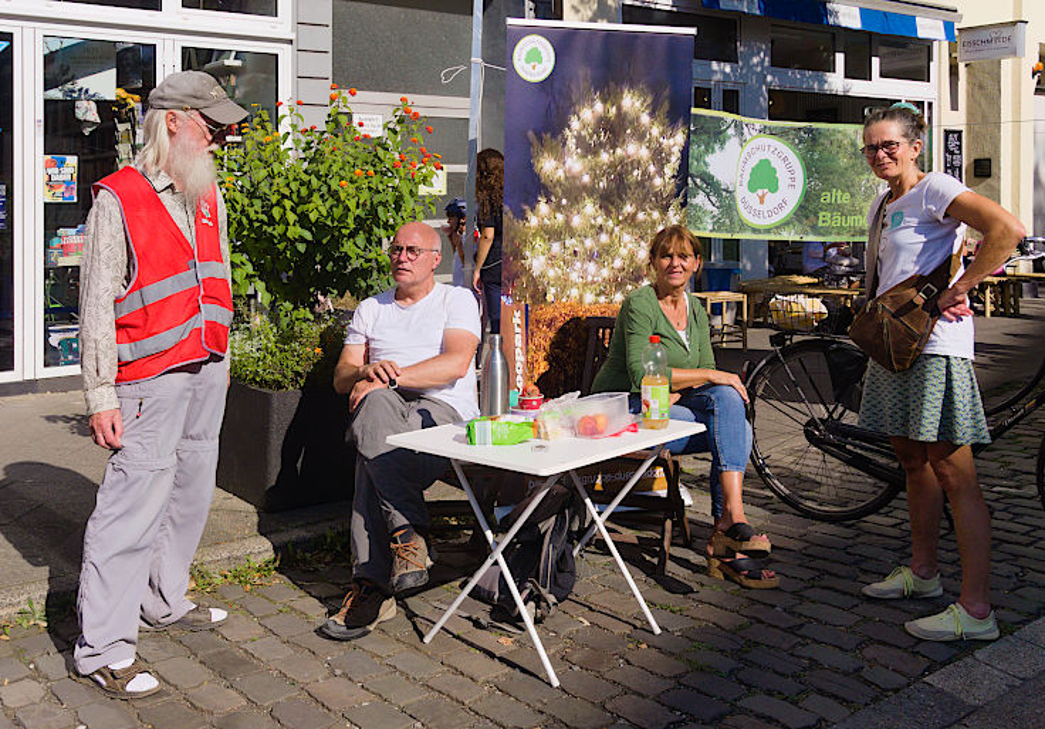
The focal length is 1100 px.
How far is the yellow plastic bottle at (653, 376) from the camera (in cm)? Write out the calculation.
Edge pixels: (653, 335), (656, 429)
Actual span ≈ 36.6 cm
Span in the image = √((656 - 653)² + (429 - 335)²) = 94 px
Depth = focal length × actual span / span in the image = 1100 × 36.6 / 94 = 428.3 cm
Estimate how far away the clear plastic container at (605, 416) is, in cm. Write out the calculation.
Edge pixels: (570, 417), (632, 417)
Actual span ≈ 23.4 cm
Span in the image = 632 - 570 = 62 px
Depth = focal length × actual span / span in the image = 1100 × 23.4 / 62 = 415.2 cm
